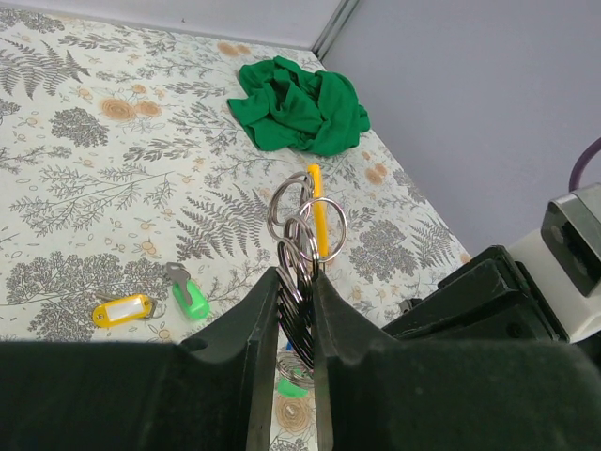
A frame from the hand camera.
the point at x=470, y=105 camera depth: 68.9 centimeters.
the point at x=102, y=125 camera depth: 43.2 centimeters.
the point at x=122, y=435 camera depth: 2.9 centimeters.
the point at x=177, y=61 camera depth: 57.2 centimeters.
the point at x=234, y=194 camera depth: 47.7 centimeters.
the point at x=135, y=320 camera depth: 33.1 centimeters.
